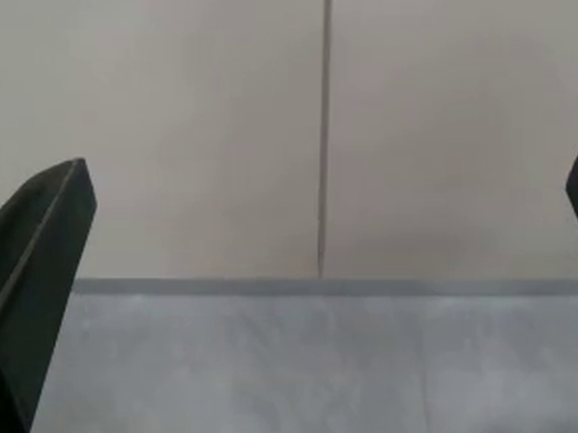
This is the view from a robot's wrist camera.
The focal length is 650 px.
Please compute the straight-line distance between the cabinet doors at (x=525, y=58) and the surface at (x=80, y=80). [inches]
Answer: 13
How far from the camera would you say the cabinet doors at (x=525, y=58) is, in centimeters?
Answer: 48
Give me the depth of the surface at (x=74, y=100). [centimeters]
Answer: 51
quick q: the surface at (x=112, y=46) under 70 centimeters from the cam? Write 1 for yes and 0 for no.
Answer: 1
